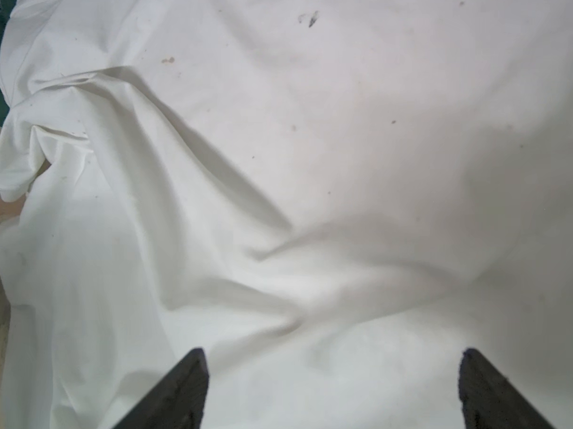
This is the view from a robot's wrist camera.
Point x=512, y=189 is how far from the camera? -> ~12.6 centimetres.
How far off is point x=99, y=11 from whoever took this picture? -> ~32.5 centimetres.
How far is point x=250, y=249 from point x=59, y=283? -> ~23.3 centimetres.
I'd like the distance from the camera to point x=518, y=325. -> ~12.3 centimetres.
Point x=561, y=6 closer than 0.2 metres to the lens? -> Yes.
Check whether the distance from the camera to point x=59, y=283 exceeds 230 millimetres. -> Yes.
